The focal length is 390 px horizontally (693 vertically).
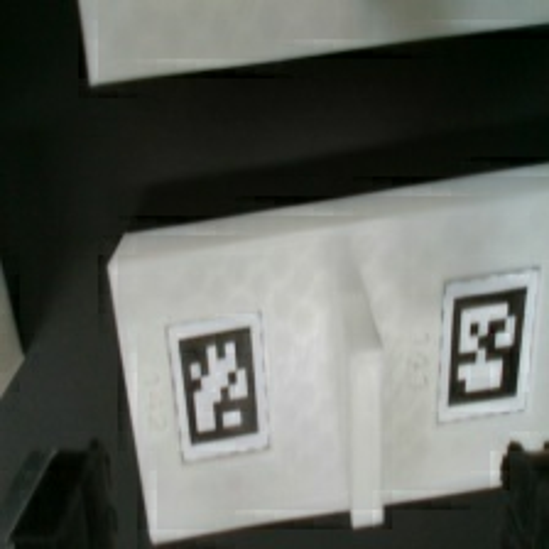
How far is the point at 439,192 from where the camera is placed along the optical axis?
0.334 ft

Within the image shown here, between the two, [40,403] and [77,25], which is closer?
[77,25]

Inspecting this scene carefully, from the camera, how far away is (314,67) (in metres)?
0.10

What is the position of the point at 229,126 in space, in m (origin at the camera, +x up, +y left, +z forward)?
(0.021, 0.013, 0.103)

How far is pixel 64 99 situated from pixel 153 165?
0.077ft

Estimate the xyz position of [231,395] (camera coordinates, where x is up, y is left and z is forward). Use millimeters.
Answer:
(-20, 13, 107)

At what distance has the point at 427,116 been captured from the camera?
10.3cm

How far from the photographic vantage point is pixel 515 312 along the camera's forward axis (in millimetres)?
103

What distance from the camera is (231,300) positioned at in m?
0.10

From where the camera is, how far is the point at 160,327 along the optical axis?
0.336 ft

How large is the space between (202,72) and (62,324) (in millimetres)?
59

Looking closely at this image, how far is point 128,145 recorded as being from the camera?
0.10 metres

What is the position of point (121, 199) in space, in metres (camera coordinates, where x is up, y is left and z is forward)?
(0.011, 0.043, 0.106)

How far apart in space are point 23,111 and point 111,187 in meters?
0.02

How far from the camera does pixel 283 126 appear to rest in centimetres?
10.3

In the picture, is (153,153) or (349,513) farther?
(349,513)

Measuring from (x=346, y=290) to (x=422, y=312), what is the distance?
21 millimetres

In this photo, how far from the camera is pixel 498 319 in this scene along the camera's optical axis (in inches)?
4.06

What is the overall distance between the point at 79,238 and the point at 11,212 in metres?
0.02

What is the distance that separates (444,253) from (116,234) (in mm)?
88

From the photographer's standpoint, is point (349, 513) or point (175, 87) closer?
point (175, 87)
